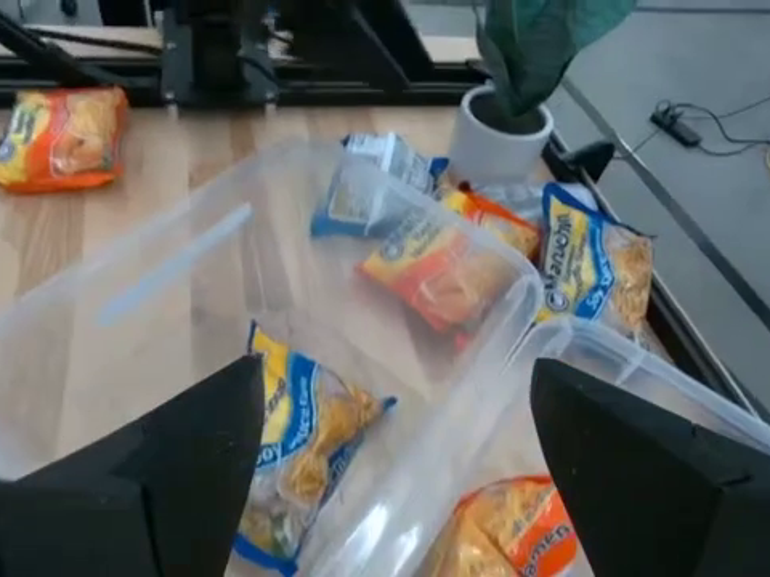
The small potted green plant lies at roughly 43.1 cm from the camera.
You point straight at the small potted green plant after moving 14.1 cm right and 10.6 cm up.
